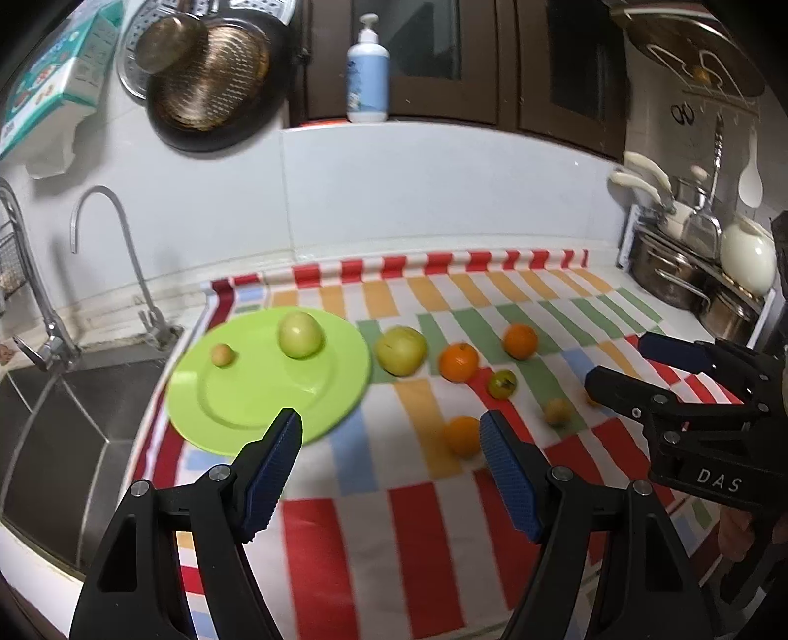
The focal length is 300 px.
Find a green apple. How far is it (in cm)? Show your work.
Location: (299, 334)
Edges: (300, 311), (300, 358)
Apparent size = 358 − 311 = 47 px
True size ≈ 5.0 cm
Distance = focal length × true size ÷ apparent size = 300 × 5.0 ÷ 47 = 31.9 cm
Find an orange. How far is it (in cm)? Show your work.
Location: (458, 363)
Edges: (446, 379), (471, 345)
Apparent size = √((471 − 446)² + (379 − 345)²) = 42 px
True size ≈ 4.1 cm
Distance = focal length × true size ÷ apparent size = 300 × 4.1 ÷ 42 = 29.3 cm
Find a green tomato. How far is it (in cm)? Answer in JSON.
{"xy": [502, 385], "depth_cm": 26.2}
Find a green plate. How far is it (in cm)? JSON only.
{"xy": [222, 409], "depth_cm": 25.4}
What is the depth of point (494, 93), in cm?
39.5
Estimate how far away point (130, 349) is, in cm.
35.9
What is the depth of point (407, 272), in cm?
48.1
